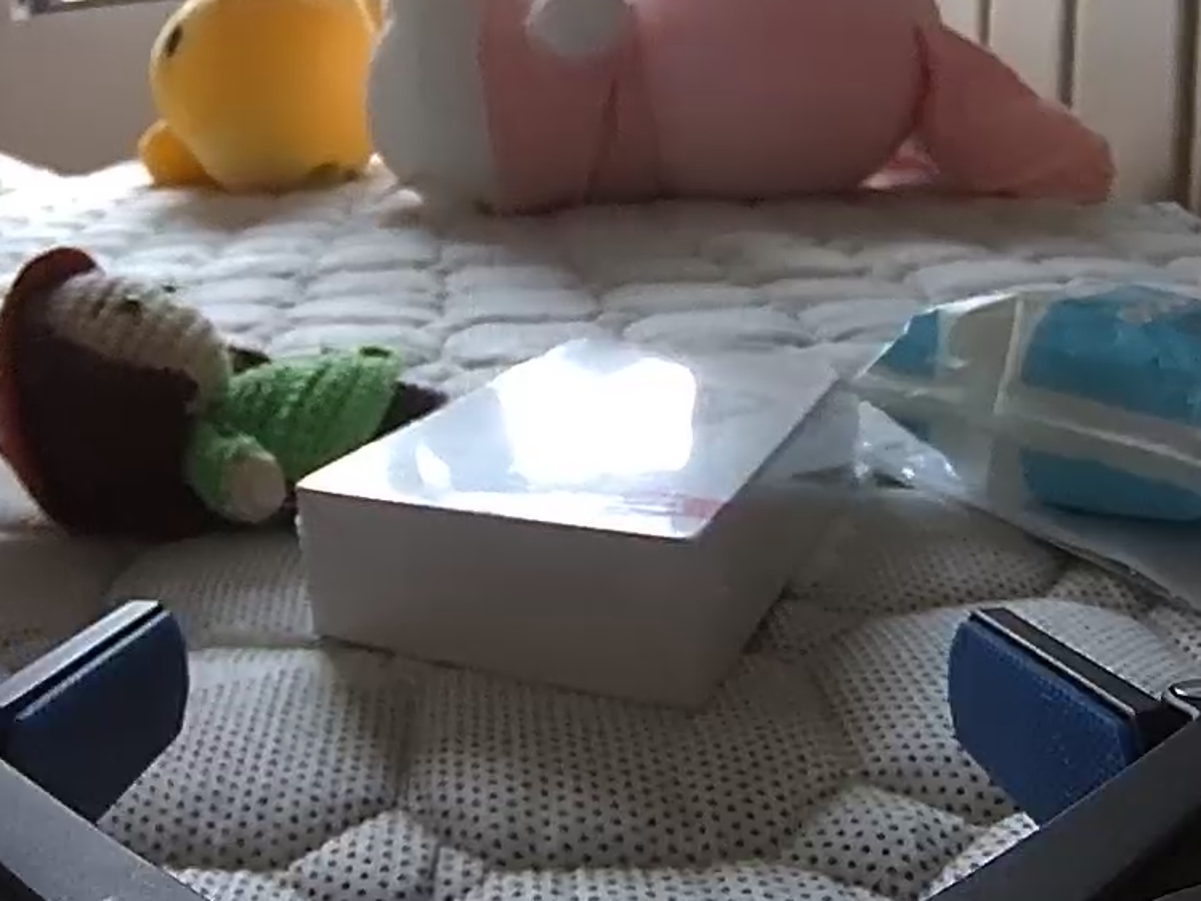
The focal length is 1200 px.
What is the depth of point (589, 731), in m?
0.192
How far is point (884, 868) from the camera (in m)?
0.151
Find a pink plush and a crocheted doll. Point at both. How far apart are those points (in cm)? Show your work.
Pink plush: pixel (770, 58), depth ≈ 75.6 cm
Crocheted doll: pixel (138, 427), depth ≈ 27.2 cm
Gap across the image ≈ 30.6 cm
Depth gap = 75.6 − 27.2 = 48.4 cm
Distance = √(gap across the image² + depth gap²) = √(30.6² + 48.4²) = 57.3 cm
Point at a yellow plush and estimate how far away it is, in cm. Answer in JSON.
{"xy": [262, 58], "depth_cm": 95.4}
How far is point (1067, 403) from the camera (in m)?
0.243
